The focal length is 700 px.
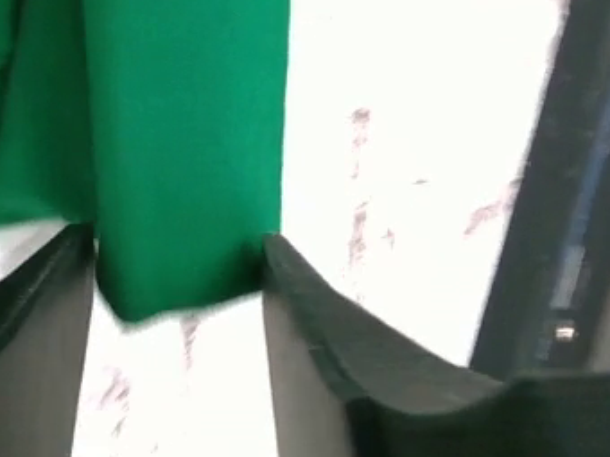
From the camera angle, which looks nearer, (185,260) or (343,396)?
(343,396)

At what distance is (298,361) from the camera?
9.1 centimetres

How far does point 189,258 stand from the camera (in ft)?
0.470

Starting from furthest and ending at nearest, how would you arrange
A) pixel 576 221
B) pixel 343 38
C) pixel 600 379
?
1. pixel 576 221
2. pixel 343 38
3. pixel 600 379

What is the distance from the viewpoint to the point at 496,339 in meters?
0.372

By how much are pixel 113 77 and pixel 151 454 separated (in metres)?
0.154

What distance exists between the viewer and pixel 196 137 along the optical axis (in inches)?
5.41

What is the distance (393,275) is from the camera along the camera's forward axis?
300mm

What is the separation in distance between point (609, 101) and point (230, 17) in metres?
0.288

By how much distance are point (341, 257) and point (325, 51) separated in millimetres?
81

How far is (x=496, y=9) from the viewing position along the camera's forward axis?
11.37 inches

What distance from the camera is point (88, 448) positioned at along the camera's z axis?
22.3 cm

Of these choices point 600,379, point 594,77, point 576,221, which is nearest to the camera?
point 600,379

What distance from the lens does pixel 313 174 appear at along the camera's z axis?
0.250 metres

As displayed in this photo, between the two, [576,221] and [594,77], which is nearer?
[594,77]

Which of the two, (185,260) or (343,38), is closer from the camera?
(185,260)

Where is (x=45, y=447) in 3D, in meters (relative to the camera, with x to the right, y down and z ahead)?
(-0.037, 0.032, 0.100)

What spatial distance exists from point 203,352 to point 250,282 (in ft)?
0.322

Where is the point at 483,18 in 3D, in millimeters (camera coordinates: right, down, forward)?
(71, -84, 285)

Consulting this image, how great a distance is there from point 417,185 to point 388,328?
19.9 centimetres

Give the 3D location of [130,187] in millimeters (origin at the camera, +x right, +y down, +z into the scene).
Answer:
(-34, -8, 133)

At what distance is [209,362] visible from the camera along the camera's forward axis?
246 mm

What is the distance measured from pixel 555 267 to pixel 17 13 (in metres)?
0.314
